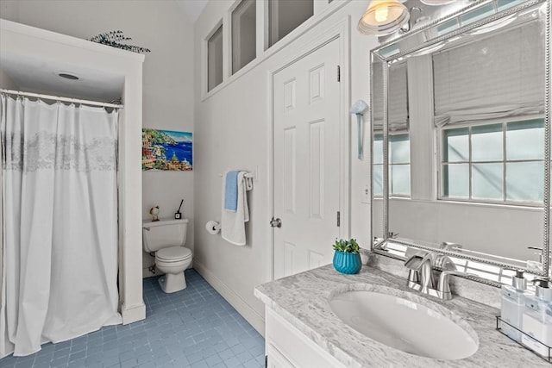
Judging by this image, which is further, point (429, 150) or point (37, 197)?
point (37, 197)

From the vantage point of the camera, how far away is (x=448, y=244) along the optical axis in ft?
3.31

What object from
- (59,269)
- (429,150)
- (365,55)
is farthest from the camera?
(59,269)

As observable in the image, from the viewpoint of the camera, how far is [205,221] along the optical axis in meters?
3.17

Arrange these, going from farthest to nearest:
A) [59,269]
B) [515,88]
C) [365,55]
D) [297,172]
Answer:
1. [59,269]
2. [297,172]
3. [365,55]
4. [515,88]

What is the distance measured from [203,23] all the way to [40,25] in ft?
5.31

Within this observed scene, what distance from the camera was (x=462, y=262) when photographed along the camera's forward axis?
3.15ft

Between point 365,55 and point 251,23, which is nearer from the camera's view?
point 365,55

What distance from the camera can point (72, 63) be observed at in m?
2.02

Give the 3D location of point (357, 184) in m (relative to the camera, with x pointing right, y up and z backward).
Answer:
(0.42, 0.00, -1.36)

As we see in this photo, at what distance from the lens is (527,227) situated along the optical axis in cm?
83

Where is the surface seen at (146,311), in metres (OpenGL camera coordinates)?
(-1.20, -1.18, -2.44)

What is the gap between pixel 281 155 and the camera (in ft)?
6.34

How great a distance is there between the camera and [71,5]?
275 cm

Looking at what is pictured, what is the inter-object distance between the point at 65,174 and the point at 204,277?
181 centimetres

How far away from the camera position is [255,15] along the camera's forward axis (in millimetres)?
2273

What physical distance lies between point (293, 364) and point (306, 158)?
45.1 inches

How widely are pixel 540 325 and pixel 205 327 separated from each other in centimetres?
217

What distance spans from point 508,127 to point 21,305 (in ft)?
10.0

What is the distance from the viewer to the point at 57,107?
81.7 inches

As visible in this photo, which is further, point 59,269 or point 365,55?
point 59,269

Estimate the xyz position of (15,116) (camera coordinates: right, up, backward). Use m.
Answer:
(-1.91, 0.50, -1.94)

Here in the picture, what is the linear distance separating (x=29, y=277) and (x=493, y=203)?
2877 mm
